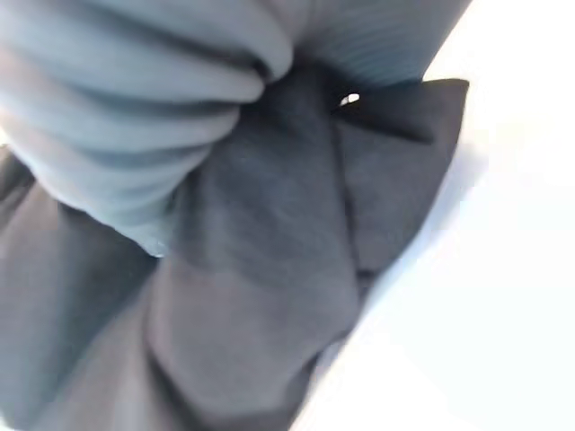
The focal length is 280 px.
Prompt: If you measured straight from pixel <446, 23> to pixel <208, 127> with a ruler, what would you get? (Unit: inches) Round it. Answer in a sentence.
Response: They're about 3 inches apart.

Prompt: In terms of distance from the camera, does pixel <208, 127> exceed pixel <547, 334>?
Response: No.

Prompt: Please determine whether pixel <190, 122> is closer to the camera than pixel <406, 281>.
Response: Yes.

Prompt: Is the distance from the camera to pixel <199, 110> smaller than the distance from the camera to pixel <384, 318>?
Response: Yes.

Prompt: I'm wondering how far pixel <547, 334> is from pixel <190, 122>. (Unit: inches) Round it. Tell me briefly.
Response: Looks like 5 inches.

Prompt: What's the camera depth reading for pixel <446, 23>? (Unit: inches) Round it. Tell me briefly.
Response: About 3 inches.

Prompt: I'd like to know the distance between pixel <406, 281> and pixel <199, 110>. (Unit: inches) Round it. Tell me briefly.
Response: Close to 4 inches.

